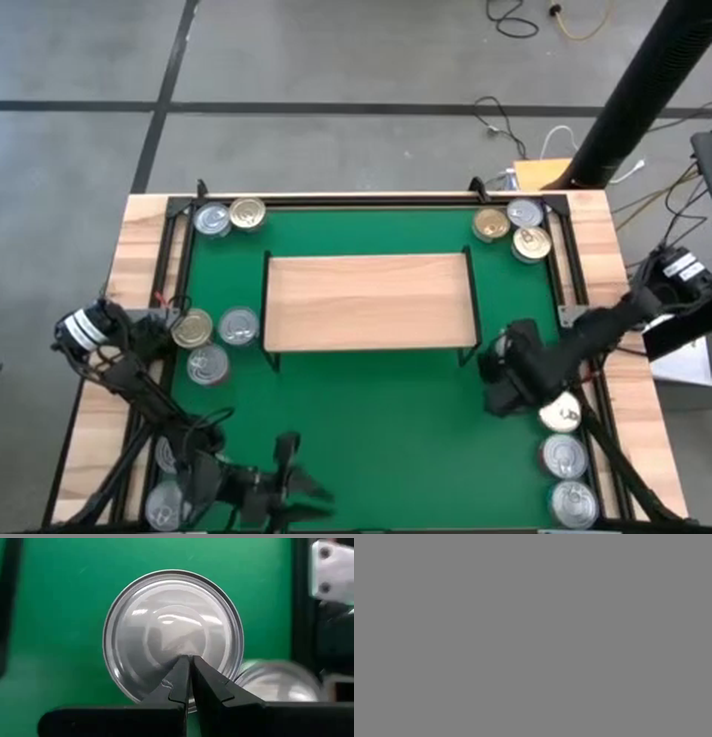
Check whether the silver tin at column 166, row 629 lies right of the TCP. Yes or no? no
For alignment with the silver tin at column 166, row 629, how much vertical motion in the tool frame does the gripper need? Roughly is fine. up: 2 cm
